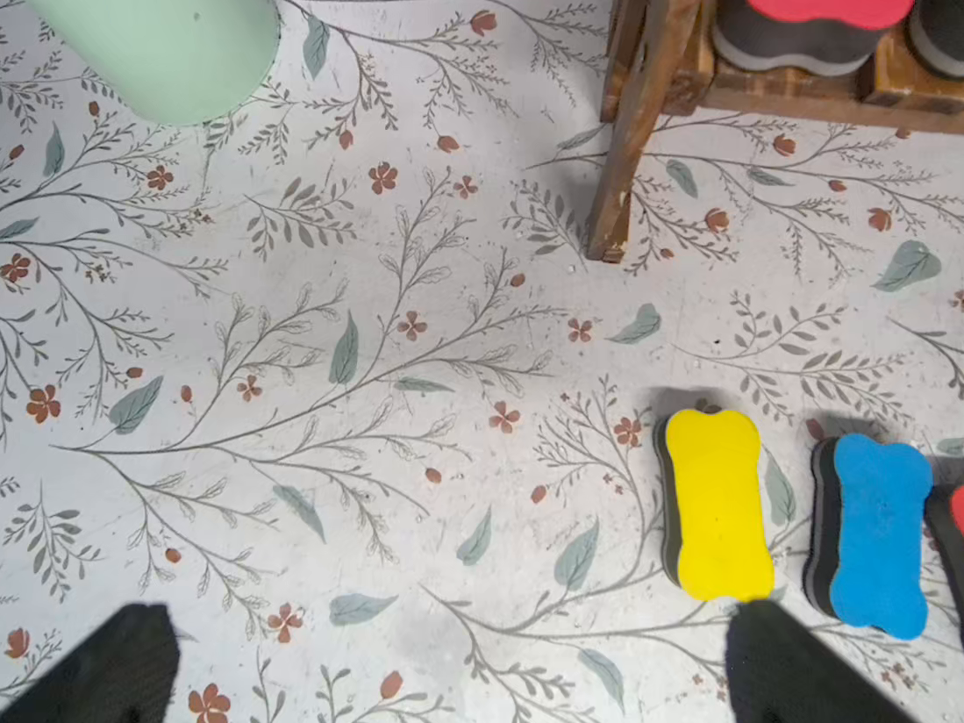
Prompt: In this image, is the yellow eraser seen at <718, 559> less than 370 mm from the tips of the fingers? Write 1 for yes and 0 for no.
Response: 1

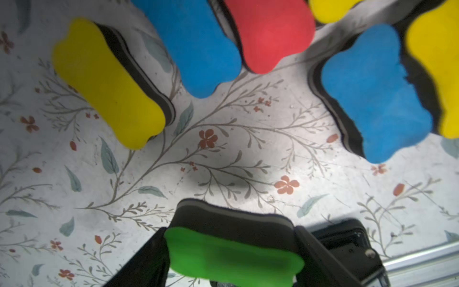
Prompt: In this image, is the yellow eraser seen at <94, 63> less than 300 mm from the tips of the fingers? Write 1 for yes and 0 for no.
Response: 1

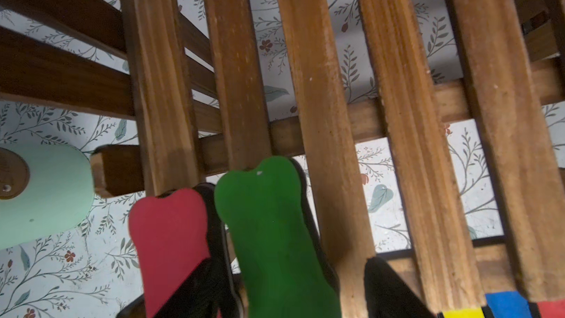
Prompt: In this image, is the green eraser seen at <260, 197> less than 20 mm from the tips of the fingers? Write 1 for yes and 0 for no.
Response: 0

